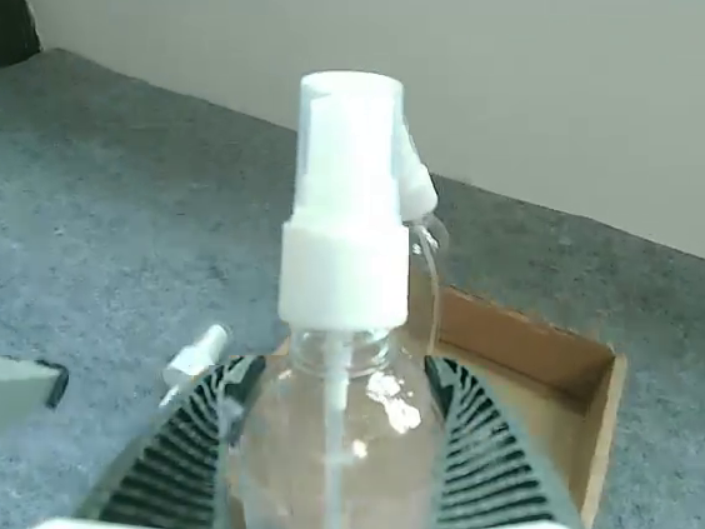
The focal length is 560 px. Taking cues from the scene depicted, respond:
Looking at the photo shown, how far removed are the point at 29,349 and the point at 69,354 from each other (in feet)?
0.079

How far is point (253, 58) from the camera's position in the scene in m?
0.504

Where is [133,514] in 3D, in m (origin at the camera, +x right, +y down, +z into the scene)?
(-0.030, 0.035, 0.079)

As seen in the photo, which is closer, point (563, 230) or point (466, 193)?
point (563, 230)

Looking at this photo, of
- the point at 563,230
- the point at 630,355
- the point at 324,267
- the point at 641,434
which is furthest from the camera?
the point at 563,230

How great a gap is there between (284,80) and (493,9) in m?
0.199

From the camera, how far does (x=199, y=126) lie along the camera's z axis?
0.522 m

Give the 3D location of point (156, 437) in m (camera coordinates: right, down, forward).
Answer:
(-0.031, 0.028, 0.092)

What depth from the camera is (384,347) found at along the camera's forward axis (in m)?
0.102

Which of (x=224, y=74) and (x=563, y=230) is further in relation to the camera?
(x=224, y=74)

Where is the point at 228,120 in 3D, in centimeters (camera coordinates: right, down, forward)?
(-11.7, -13.5, 53.1)

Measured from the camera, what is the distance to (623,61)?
353 millimetres

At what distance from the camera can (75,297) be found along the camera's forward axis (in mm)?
360

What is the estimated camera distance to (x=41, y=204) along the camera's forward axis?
430mm

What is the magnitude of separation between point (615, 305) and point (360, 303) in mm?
313

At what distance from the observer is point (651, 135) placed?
1.209ft

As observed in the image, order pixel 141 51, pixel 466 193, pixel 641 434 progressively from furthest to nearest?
pixel 141 51
pixel 466 193
pixel 641 434

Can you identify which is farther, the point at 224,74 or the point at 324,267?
the point at 224,74

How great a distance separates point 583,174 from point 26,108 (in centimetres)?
50.1

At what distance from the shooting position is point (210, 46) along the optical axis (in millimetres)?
520

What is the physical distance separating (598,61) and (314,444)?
0.350 metres

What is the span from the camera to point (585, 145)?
0.396m
